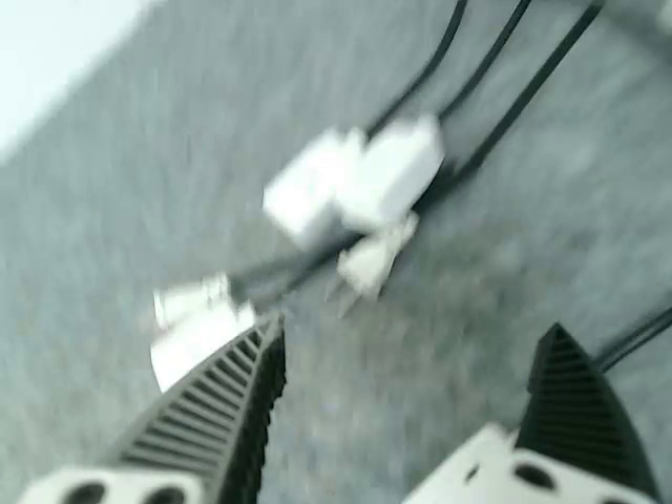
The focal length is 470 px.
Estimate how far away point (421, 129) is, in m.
0.217
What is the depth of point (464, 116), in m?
0.233
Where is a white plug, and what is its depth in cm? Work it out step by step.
Pixel: (299, 205)
Opposite edges: (280, 227), (363, 143)
Span in the image = sqrt((363 - 280)**2 + (227 - 143)**2) = 118 px
True span ~ 5.8 cm
Depth = focal length * true span / span in the image = 470 * 5.8 / 118 = 23.1 cm
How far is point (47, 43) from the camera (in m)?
0.330
